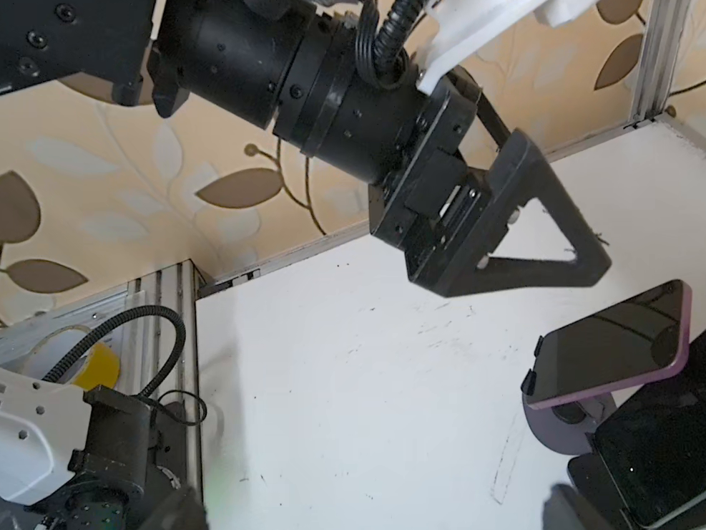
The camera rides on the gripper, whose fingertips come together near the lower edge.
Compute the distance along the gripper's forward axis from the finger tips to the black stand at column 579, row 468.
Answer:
Estimated 0.225 m.
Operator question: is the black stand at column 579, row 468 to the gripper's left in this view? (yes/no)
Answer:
no
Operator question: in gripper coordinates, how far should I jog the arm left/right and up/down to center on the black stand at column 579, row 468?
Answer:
Move the gripper 0.177 m right and 0.258 m down.
